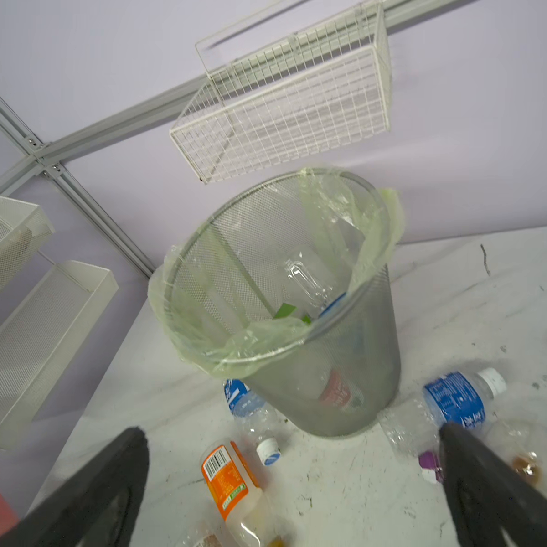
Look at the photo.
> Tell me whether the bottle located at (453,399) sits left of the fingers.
nope
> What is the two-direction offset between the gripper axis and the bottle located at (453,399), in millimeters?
202 millimeters right; 218 millimeters down
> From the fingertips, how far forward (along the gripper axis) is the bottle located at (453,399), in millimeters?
201 millimeters
